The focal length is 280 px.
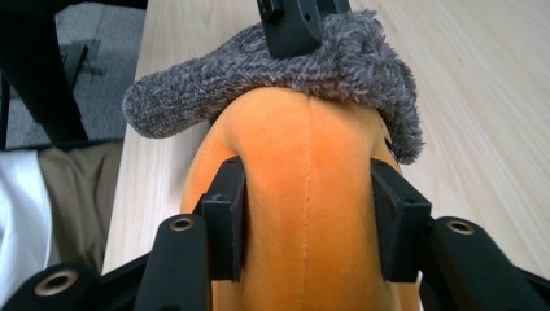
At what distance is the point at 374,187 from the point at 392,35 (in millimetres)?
310

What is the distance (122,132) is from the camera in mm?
1049

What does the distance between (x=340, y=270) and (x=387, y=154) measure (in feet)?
0.146

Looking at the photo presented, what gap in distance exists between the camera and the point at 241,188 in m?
0.077

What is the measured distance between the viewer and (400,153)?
14.3cm

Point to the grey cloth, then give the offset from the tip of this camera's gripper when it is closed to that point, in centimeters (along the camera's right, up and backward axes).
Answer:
(273, 71), offset (-1.0, 3.9, 0.2)

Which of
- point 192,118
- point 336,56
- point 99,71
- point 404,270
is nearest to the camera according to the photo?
point 404,270

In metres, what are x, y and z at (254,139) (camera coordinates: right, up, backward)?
(-0.006, 0.005, -0.086)

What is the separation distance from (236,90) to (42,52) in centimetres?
36.0

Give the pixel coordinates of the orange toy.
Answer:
(309, 149)

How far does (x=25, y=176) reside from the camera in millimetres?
272

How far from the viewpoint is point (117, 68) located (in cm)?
122.5

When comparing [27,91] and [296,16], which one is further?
[27,91]

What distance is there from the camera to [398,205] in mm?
68

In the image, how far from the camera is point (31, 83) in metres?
0.371

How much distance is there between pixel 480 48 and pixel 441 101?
0.118 meters

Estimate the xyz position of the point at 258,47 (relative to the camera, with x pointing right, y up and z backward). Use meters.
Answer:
(-0.007, 0.046, -0.119)

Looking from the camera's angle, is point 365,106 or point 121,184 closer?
point 365,106

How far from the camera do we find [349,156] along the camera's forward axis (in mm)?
81
